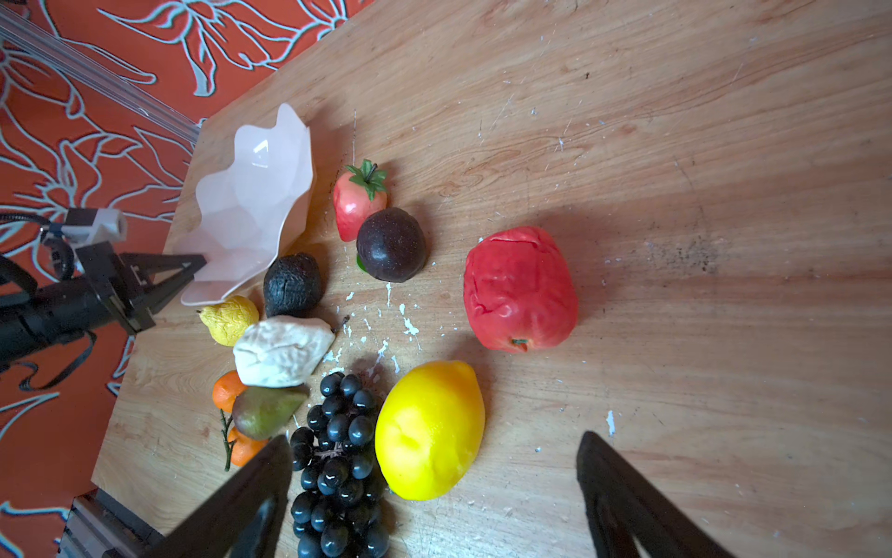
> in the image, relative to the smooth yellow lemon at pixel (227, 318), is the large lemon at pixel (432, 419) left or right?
right
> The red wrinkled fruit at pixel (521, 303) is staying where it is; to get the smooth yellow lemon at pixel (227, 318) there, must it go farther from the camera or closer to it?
closer
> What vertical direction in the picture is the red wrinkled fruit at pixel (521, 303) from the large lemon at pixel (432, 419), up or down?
up
